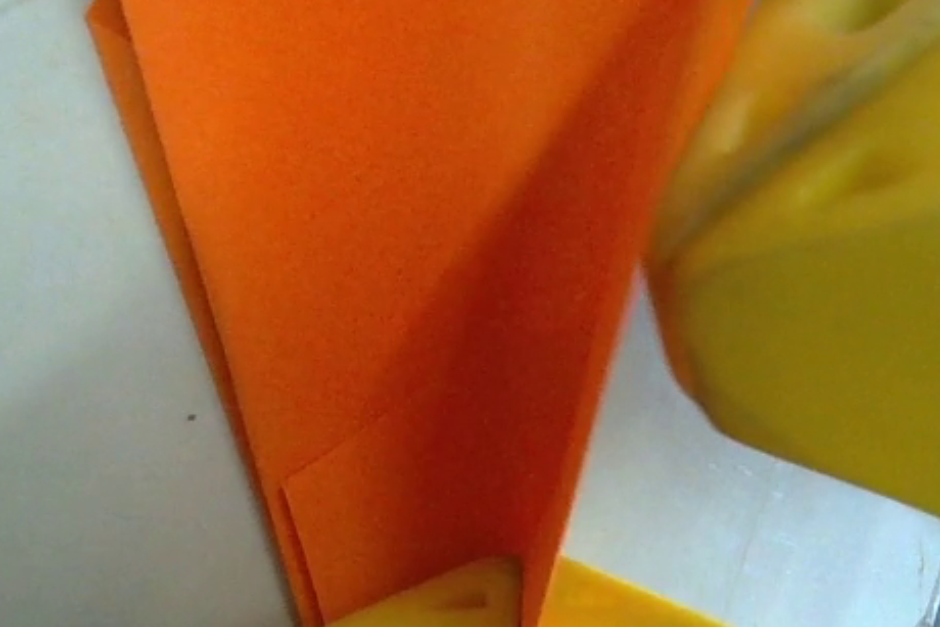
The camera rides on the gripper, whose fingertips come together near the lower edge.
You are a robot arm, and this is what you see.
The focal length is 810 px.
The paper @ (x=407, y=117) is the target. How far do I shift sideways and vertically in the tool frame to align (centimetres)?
Left by 1.2 centimetres / up by 5.3 centimetres.
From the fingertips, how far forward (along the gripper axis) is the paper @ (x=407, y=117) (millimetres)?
13 millimetres.
